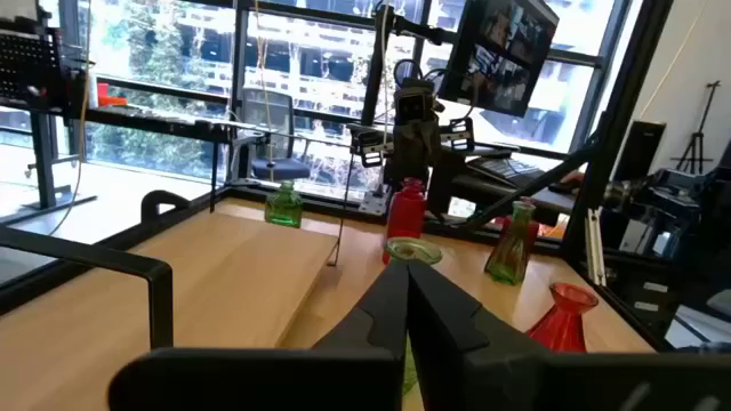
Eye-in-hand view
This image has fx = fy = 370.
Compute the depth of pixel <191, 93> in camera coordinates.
3.167 m
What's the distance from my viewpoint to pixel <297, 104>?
3.208 m
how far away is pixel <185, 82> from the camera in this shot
3.146 m
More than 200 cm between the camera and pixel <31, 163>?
Yes
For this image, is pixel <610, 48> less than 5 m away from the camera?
Yes
